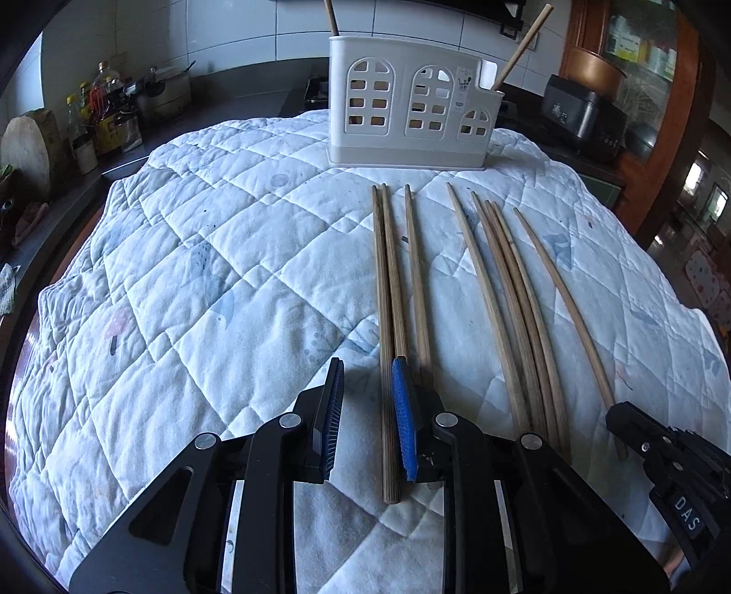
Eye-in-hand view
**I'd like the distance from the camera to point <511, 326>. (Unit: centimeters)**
Point <511, 326> sits about 15.9 cm away.

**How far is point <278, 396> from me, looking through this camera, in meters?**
0.123 m or so.

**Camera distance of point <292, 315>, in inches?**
Somewhere near 6.0 in.

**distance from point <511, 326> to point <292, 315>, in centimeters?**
roughly 13.2 cm

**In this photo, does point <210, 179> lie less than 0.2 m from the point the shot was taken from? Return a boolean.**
False

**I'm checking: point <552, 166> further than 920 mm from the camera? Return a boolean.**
False

